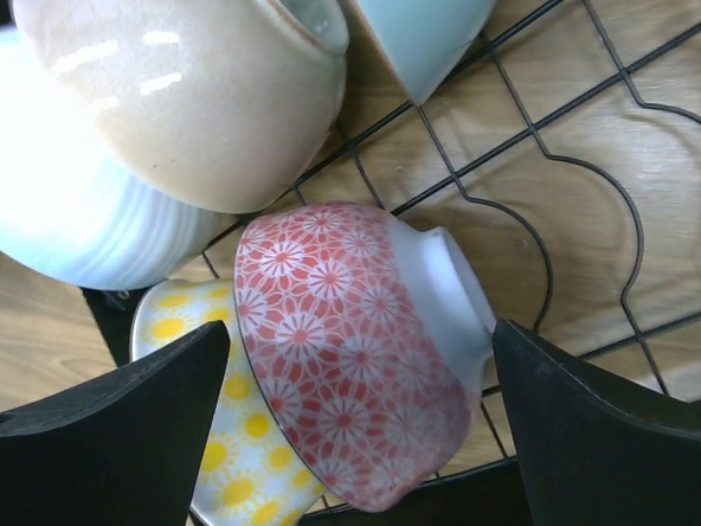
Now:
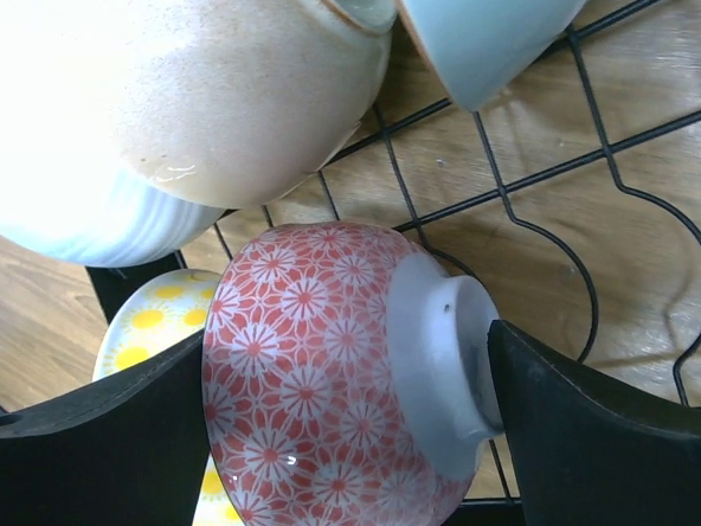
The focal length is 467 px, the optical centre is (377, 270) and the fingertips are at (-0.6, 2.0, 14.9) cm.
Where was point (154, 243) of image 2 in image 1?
[156, 259]
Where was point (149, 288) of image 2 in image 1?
[151, 300]
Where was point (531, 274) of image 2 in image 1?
[492, 251]
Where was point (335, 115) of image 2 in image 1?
[310, 118]
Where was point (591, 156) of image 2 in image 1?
[520, 136]
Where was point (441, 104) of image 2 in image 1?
[394, 114]
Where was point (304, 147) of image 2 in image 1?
[288, 148]
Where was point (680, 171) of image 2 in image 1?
[593, 143]
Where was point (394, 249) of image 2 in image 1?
[378, 218]
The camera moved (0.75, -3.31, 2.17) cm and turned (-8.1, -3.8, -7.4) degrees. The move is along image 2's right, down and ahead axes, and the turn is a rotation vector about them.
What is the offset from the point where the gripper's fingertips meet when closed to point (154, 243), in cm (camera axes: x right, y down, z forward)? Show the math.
Same point in image 1: (156, 259)
Lens distortion: small
With the camera's turn undone = (156, 259) rotated by (8.1, 3.8, 7.4) degrees = (197, 167)
Parallax in y = 167 − 243 = -76 px
Pixels from centre = 167 − 270 = -103 px
Depth = (focal length × move down − pixels from centre × move ahead) ÷ parallax = (467 × (-3.31) − (-103) × 2.17) ÷ (-76) = (-1545.77 − (-223.51)) ÷ (-76) = -1322.26 ÷ (-76) = 17.4 cm
Right of the camera = (x − centre x) × depth ÷ focal length = (154 − 377) × 17.4 ÷ 467 = -8.3 cm
Down from the camera = (y − centre y) × depth ÷ focal length = (243 − 270) × 17.4 ÷ 467 = -1.0 cm
From the fingertips = (right, down, depth) − fingertips = (-8.3, -1.0, 17.4) − (-0.6, 2.0, 14.9) = (-7.7, -3.0, 2.5) cm
Would the fingertips close on that exact spot? no
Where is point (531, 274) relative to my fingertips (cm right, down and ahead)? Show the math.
Same point in image 1: (492, 251)
Lens distortion: small
With the camera's turn undone = (492, 251) rotated by (8.1, 3.8, 7.4) degrees = (533, 201)
Parallax in y = 201 − 274 = -73 px
Pixels from centre = 201 − 270 = -69 px
Depth = (focal length × move down − pixels from centre × move ahead) ÷ parallax = (467 × (-3.31) − (-69) × 2.17) ÷ (-73) = (-1545.77 − (-149.73)) ÷ (-73) = -1396.04 ÷ (-73) = 19.1 cm
Right of the camera = (x − centre x) × depth ÷ focal length = (531 − 377) × 19.1 ÷ 467 = 6.3 cm
Down from the camera = (y − centre y) × depth ÷ focal length = (274 − 270) × 19.1 ÷ 467 = 0.2 cm
From the fingertips = (right, down, depth) − fingertips = (6.3, 0.2, 19.1) − (-0.6, 2.0, 14.9) = (6.9, -1.8, 4.2) cm
Would the fingertips close on that exact spot? no
